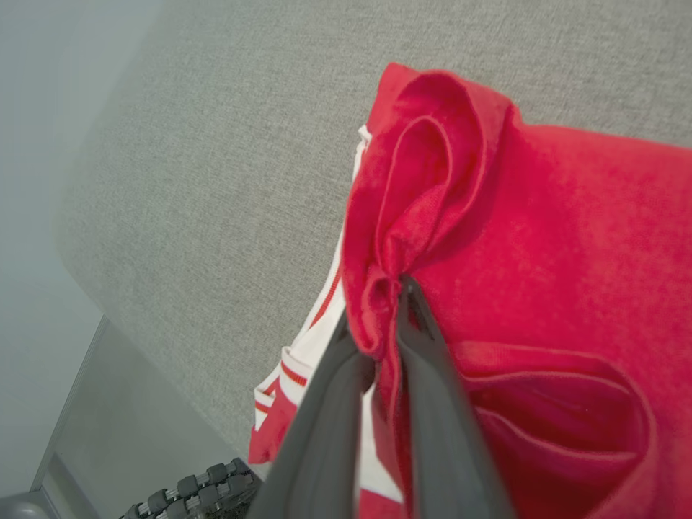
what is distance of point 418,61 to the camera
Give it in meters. 0.173 m.
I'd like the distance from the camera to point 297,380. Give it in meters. 0.151 m.
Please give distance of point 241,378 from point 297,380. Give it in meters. 0.060 m.
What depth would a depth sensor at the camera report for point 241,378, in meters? 0.197 m.
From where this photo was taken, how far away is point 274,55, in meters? 0.234 m.
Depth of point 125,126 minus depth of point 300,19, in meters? 0.093 m.
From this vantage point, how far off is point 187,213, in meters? 0.242 m.
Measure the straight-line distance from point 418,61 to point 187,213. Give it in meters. 0.170 m.
